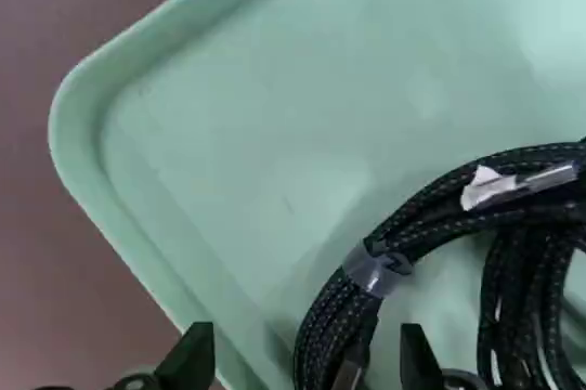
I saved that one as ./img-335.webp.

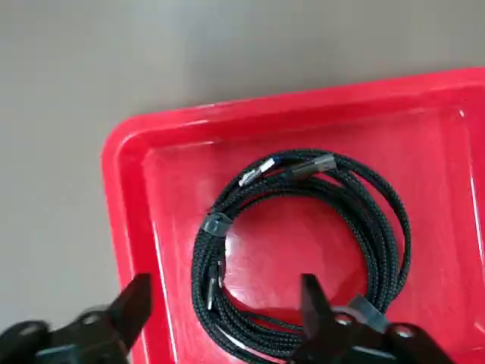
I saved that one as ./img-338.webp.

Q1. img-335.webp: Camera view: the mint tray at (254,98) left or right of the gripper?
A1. left

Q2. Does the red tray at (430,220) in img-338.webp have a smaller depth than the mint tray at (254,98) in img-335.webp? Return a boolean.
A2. False

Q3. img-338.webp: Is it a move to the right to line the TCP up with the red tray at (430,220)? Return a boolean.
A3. True

